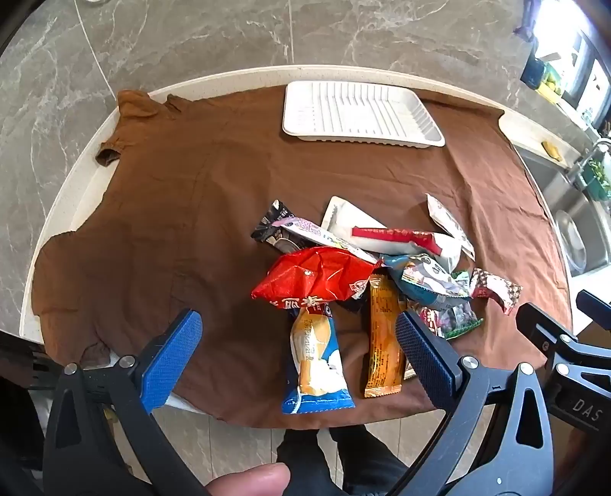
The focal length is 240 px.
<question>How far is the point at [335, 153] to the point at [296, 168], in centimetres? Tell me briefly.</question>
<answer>The distance from the point at [335, 153] to the point at [296, 168] is 7 centimetres.</answer>
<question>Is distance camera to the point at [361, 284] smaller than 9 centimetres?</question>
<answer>No.</answer>
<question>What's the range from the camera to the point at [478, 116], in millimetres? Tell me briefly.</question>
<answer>Measured from the camera, the point at [478, 116] is 455 millimetres away.</answer>
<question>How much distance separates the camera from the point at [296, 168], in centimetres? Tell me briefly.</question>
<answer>From the viewpoint of this photo, the point at [296, 168] is 35 centimetres away.</answer>
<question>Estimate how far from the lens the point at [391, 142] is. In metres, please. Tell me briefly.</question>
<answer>Relative to the camera, the point at [391, 142] sits at a depth of 0.37 metres.</answer>
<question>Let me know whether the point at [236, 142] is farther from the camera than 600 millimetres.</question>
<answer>No.</answer>
